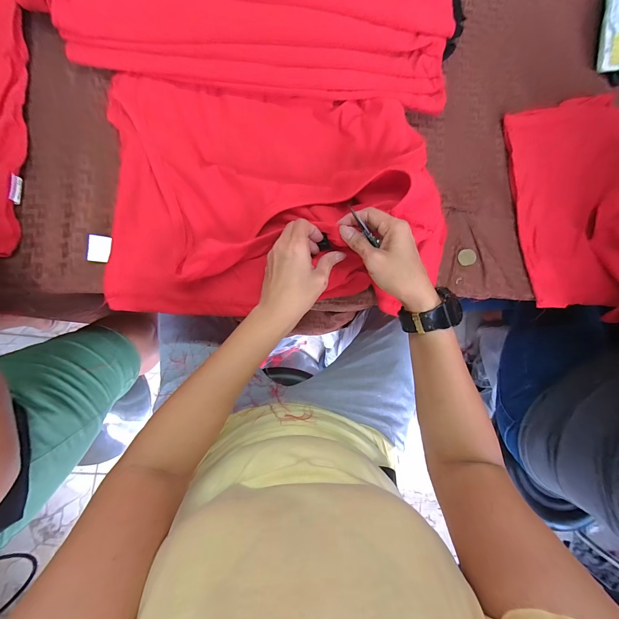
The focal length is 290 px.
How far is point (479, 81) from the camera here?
1.637ft

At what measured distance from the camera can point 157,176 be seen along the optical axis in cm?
38.0

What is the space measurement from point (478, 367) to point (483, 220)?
2.353 ft

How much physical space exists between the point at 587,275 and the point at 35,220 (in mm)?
839

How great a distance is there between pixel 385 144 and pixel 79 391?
2.142 ft

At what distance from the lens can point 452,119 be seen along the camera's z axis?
1.614 feet

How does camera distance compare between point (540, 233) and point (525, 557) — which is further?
point (540, 233)

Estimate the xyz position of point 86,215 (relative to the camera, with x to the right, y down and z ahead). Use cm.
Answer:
(-29.4, -12.4, 38.2)

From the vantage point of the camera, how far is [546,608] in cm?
18.4

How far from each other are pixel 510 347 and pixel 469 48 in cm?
59.5

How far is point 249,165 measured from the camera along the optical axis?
41.9cm

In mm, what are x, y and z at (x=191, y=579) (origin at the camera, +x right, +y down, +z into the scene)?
(-81, 187, 201)

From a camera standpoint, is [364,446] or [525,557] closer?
[525,557]

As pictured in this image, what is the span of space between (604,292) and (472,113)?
0.387m

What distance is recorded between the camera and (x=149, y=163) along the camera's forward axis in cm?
38.1

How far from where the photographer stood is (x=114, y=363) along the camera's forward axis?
55.3 cm

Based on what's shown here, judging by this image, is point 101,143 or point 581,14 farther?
point 581,14

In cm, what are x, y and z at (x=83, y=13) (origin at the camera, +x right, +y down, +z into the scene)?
(-27.7, -36.5, 35.7)

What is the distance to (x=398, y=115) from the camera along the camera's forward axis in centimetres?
42.3

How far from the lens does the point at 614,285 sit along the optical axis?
501mm

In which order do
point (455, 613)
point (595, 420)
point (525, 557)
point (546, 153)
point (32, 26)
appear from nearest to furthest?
point (455, 613), point (525, 557), point (32, 26), point (595, 420), point (546, 153)

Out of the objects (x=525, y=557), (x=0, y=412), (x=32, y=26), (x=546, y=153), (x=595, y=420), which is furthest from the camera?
(x=546, y=153)

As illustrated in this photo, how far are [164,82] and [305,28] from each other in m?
0.218
